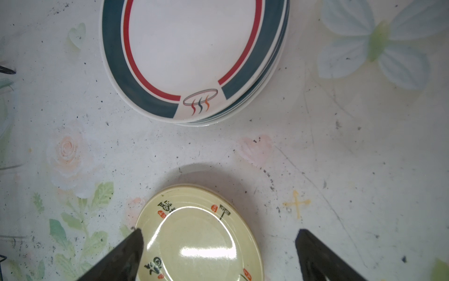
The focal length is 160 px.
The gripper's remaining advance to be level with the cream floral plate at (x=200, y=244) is 2.2 in.
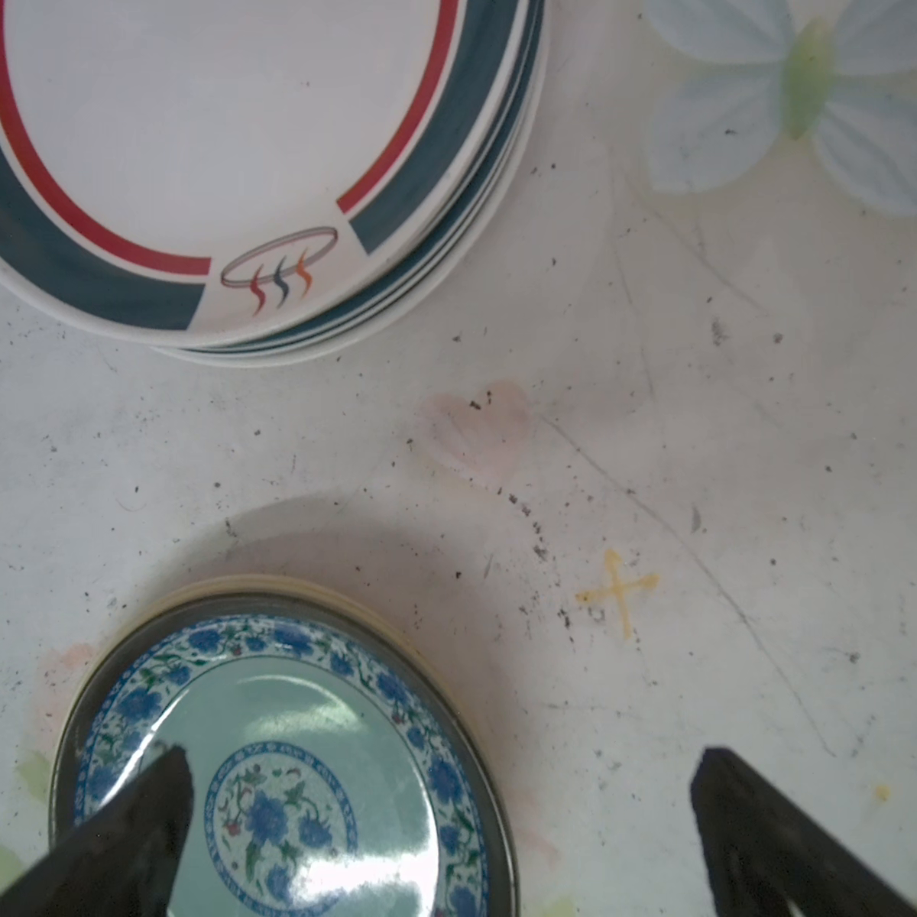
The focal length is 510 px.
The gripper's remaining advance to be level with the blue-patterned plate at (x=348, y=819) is 1.5 in.
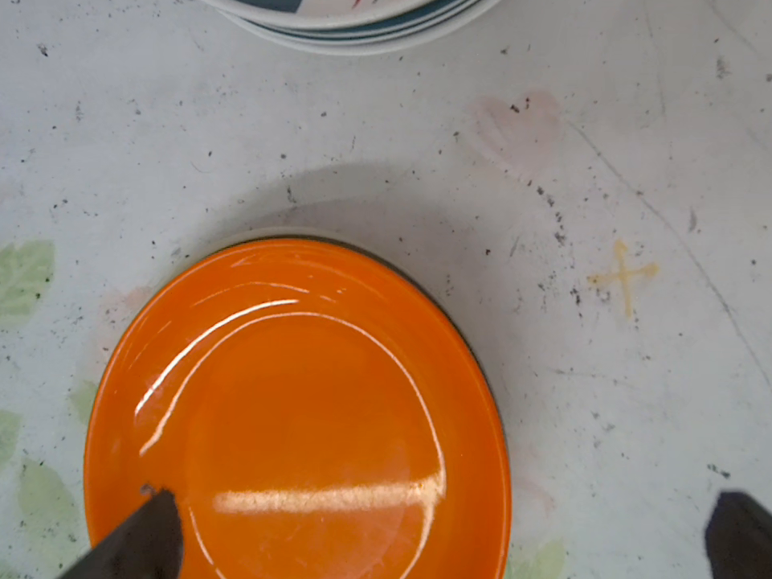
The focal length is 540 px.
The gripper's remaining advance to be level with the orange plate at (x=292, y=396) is 3.6 in.
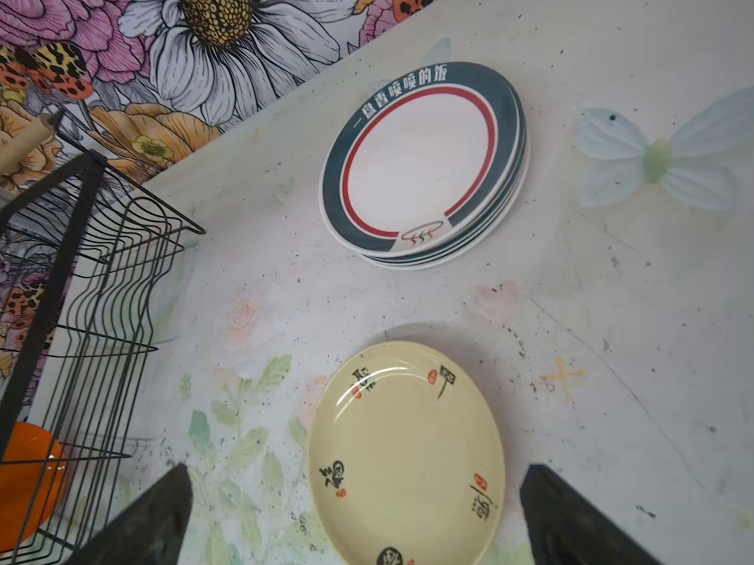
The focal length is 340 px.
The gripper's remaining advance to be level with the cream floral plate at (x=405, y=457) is 4.3 in.
